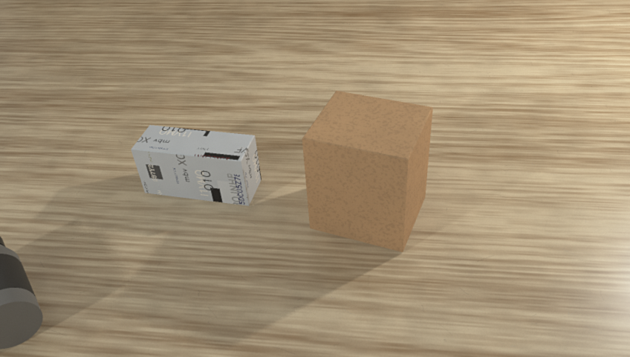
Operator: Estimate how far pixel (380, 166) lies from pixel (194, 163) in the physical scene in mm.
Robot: 170
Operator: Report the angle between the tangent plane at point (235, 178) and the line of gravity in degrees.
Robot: 0
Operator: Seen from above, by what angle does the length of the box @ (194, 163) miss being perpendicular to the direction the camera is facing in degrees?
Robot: 14
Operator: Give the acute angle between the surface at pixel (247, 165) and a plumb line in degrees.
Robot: 0
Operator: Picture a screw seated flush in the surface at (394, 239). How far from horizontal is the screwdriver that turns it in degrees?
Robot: 0
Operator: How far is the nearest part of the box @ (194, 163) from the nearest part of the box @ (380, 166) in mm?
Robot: 62
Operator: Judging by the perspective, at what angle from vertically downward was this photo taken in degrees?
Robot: 50
